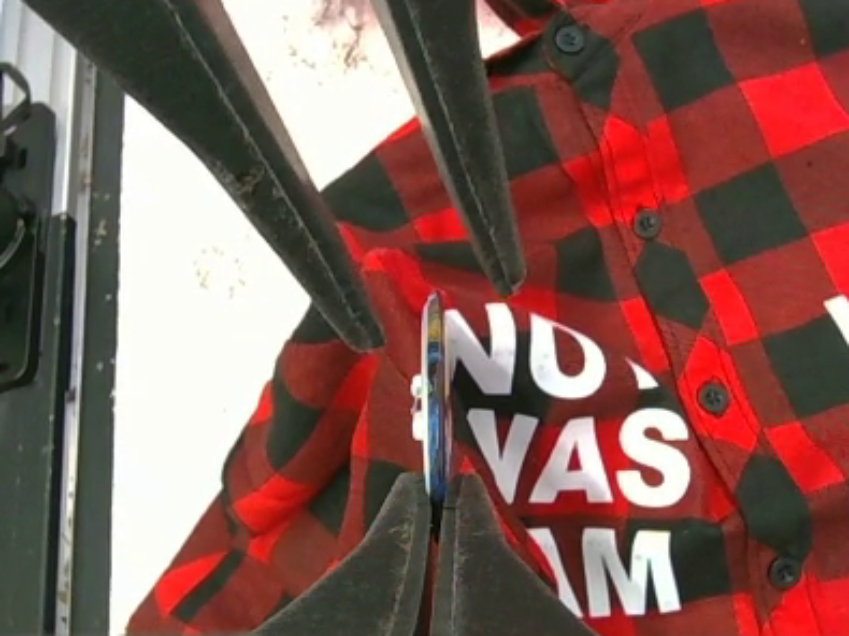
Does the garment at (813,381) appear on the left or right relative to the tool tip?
Right, that's it.

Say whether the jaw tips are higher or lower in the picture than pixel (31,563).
In the picture, the jaw tips appear higher than pixel (31,563).

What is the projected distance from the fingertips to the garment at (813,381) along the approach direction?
5.2 inches.

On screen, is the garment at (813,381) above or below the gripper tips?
In the 2D image, the garment at (813,381) is above the gripper tips.

